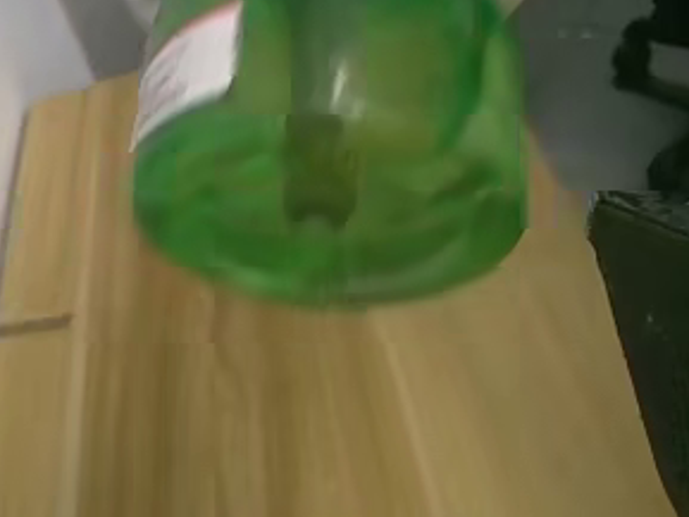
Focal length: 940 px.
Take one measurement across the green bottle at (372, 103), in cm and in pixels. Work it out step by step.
True size ≈ 4.3 cm
Edge pixels: (141, 103), (520, 103)
Apparent size = 520 - 141 = 379 px
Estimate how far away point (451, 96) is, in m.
0.099
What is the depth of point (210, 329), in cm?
44.2
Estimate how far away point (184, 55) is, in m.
0.103
